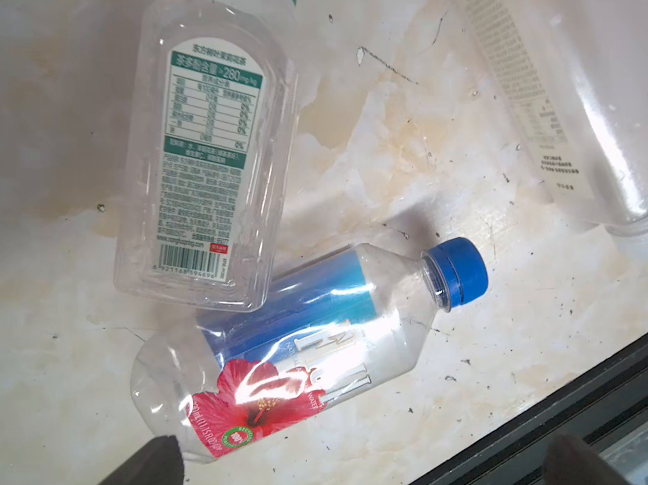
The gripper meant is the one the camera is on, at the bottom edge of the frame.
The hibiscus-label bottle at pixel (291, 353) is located 7.5 centimetres from the end effector's fingertips.
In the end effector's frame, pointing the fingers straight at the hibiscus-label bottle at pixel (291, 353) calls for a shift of 2.8 centimetres to the left and 2.6 centimetres down.
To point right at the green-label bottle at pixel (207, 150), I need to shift 5.2 centimetres to the left and 5.3 centimetres up.
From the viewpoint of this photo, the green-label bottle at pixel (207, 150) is 13.5 centimetres away.
